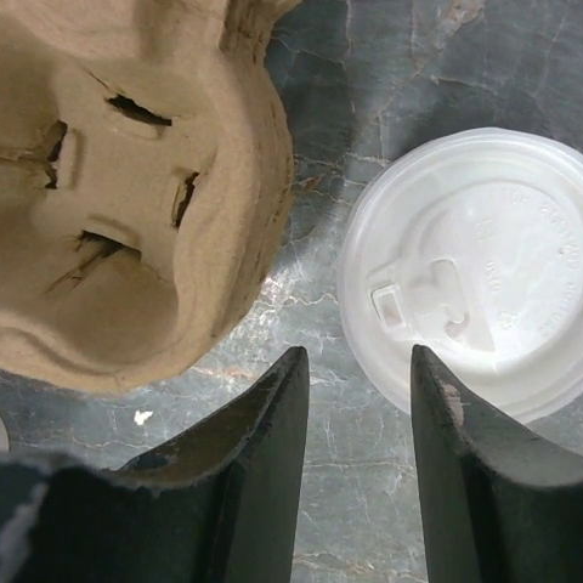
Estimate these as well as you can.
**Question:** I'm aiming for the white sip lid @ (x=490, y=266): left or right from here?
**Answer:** right

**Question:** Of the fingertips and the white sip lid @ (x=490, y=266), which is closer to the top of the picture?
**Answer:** the white sip lid @ (x=490, y=266)

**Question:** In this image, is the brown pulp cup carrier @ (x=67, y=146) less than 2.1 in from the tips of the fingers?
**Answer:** no

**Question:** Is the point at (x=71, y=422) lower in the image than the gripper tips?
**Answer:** yes

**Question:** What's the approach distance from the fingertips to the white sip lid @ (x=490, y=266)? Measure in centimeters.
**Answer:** about 2.9 cm

